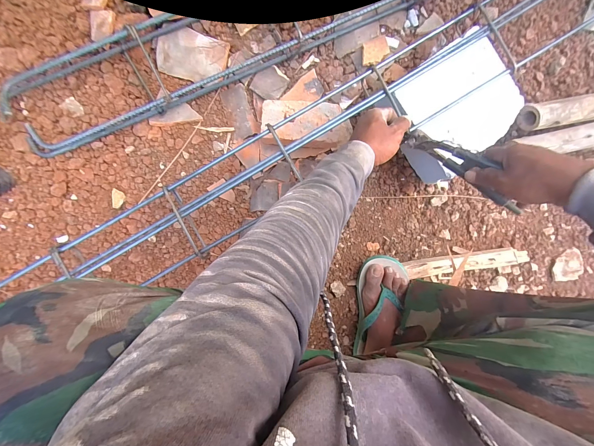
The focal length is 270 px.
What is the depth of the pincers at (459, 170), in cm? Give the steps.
Opposite edges: (404, 136), (521, 213)
Real span ~ 22.9 cm
Span in the image = sqrt((521 - 404)**2 + (213 - 136)**2) = 140 px
Distance = focal length * real span / span in the image = 270 * 22.9 / 140 = 44.2 cm
